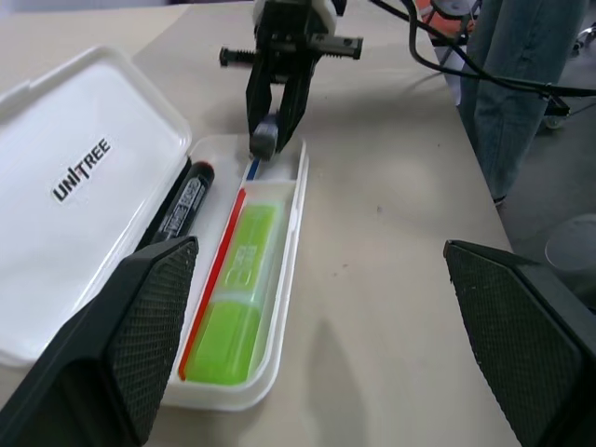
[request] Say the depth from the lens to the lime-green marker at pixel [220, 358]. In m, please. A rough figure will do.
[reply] 0.15
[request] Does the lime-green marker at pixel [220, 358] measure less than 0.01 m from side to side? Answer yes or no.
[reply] No.
